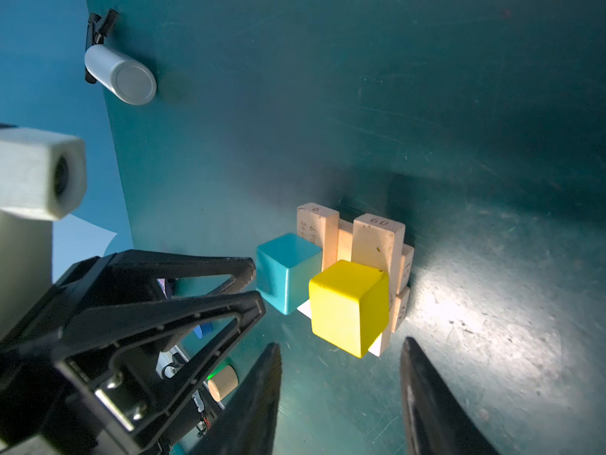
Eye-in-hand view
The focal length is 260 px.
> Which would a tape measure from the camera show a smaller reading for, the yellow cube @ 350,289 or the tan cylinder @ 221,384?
the yellow cube
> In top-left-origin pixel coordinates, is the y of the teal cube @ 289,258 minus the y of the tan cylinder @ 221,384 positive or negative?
negative
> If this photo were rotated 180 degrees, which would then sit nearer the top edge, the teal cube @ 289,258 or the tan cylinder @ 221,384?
the tan cylinder
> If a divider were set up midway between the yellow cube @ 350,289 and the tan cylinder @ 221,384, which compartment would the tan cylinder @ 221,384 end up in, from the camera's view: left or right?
left
